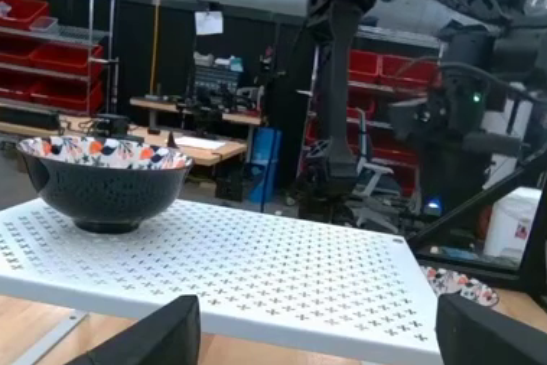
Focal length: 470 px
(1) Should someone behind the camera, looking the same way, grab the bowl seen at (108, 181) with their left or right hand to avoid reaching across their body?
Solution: left
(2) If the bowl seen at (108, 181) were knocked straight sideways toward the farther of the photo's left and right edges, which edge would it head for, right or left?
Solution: right
